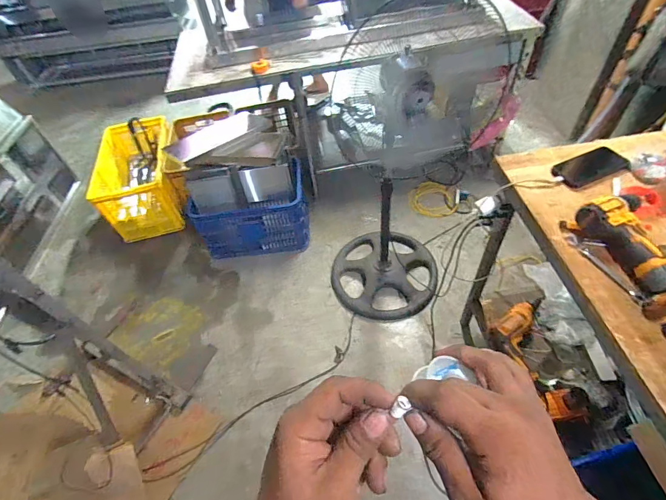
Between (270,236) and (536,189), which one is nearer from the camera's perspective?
(536,189)

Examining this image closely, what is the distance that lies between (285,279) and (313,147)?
28.59 inches

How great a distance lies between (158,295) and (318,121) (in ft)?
4.099

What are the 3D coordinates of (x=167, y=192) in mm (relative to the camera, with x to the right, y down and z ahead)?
(-839, -290, 1845)

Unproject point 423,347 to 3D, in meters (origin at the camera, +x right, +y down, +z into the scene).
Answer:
(0.364, 0.396, 1.475)

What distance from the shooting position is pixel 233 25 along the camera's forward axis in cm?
217.7

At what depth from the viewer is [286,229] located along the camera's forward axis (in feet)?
5.789

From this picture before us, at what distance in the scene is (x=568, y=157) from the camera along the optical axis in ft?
2.874

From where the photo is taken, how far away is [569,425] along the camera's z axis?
3.466ft

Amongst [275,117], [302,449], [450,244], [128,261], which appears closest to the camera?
[302,449]

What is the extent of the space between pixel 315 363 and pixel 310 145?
1.078m

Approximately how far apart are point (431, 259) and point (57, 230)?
81.51 inches

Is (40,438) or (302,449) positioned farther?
(40,438)

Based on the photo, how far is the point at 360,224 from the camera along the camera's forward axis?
185.5 cm

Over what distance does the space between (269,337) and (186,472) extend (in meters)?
0.558

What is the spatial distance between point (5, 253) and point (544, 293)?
276.0 centimetres

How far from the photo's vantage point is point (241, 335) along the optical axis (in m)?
1.602

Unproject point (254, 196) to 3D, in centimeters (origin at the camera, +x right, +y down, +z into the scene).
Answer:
(-35.8, -24.5, 166.2)

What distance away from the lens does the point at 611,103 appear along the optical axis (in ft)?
5.753

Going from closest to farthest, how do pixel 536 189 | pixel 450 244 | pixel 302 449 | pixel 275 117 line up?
1. pixel 302 449
2. pixel 536 189
3. pixel 450 244
4. pixel 275 117

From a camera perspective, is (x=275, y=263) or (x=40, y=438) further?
(x=275, y=263)

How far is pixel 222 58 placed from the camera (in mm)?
1550

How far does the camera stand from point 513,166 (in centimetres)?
89.6
